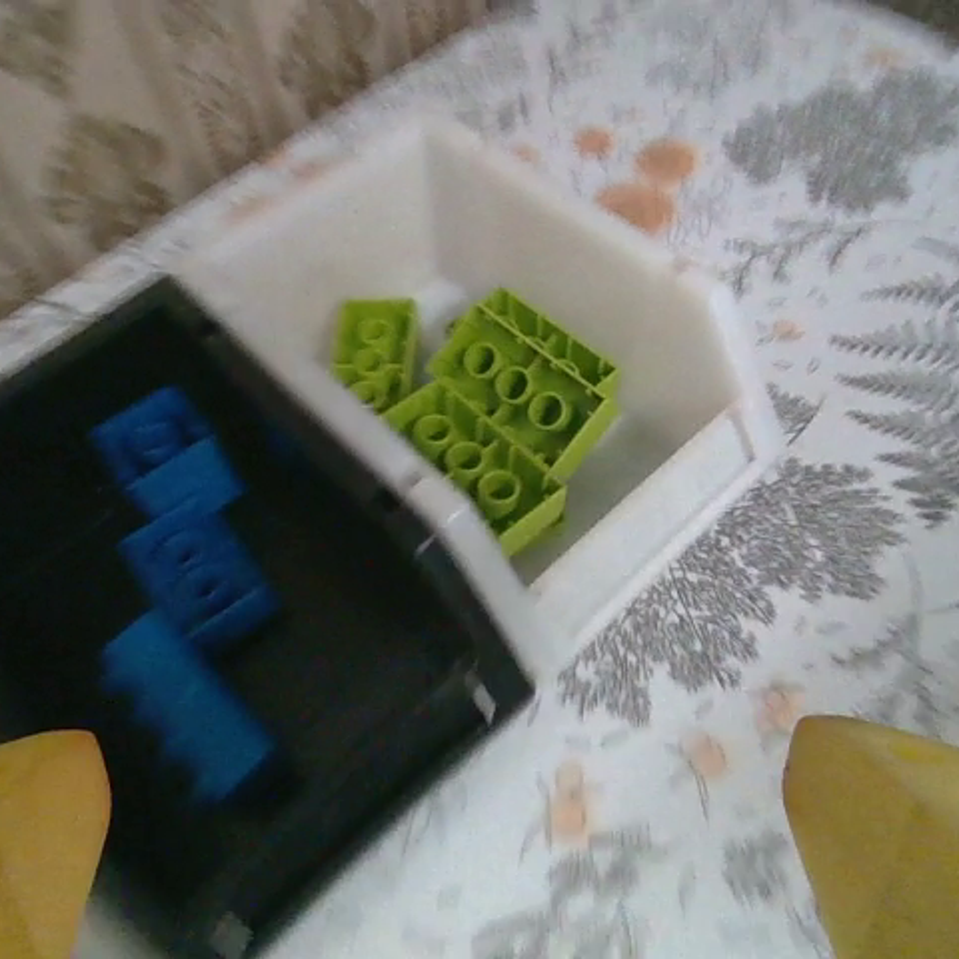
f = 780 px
As the picture shows it, must the white tray seen at x=662, y=360 be moved right or left so that it lines up with the unmoving gripper?

left

Is the black tray seen at x=22, y=500 to be moved right or left in the image to line up with the gripper, which stays still?

right

Advancing 10 centimetres: do the gripper fingertips stop short of the white tray seen at x=662, y=360? (Y/N)

Y

